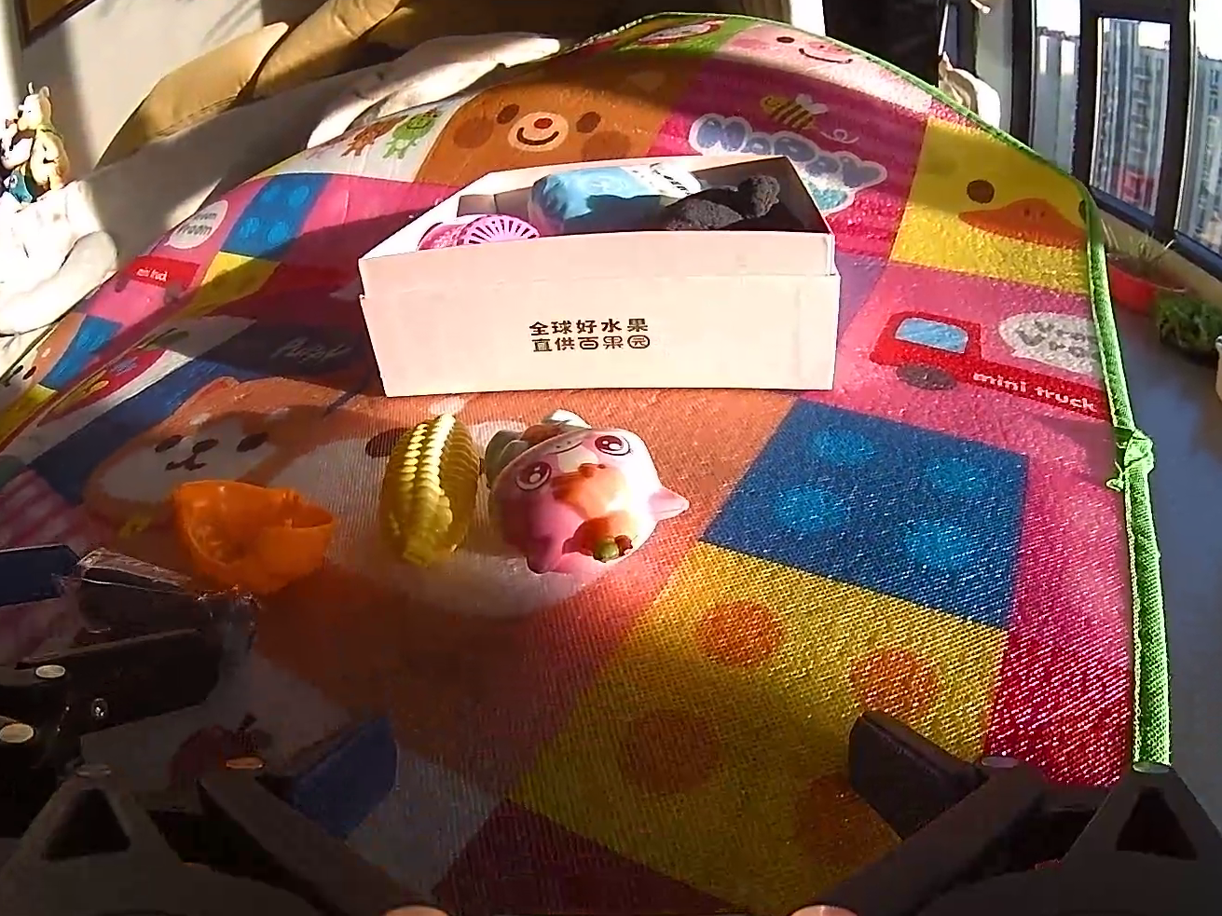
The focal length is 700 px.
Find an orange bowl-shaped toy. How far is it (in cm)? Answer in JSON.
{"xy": [250, 538], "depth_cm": 19.5}
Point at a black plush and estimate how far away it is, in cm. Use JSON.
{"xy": [758, 198], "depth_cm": 26.6}
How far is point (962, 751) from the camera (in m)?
0.145
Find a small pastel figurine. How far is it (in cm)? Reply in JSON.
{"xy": [576, 492], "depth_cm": 17.8}
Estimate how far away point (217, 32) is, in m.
1.040
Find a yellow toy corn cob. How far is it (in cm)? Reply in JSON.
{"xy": [432, 475], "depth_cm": 20.2}
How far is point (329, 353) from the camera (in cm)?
36.4
